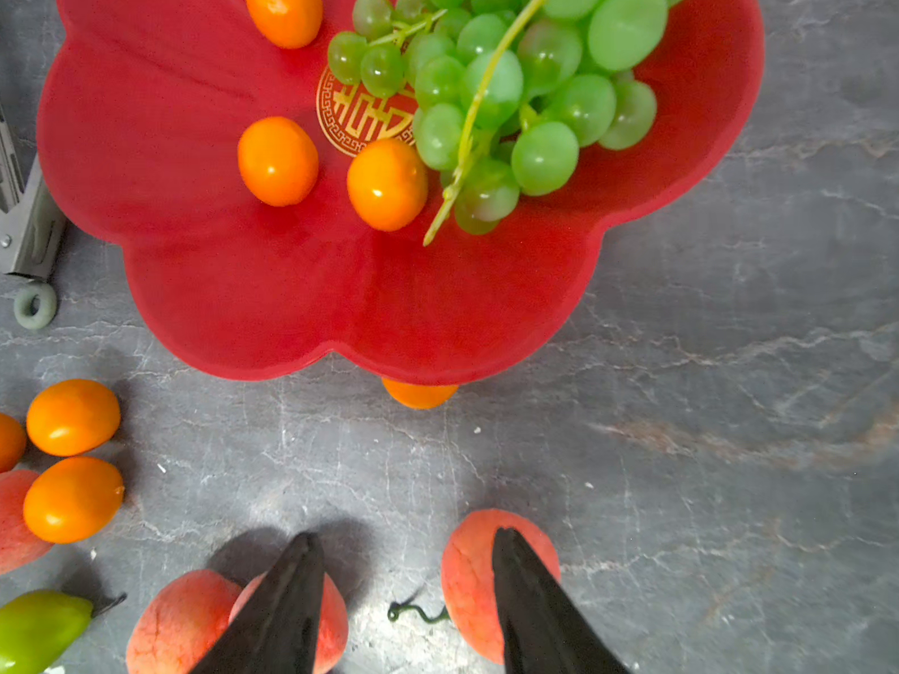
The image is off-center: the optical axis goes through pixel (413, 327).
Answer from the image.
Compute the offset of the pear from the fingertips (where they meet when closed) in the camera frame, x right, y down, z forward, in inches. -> (-6.2, 2.7, 2.6)
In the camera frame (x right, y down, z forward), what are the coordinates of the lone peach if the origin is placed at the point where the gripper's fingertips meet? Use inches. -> (0.8, 0.9, 1.0)
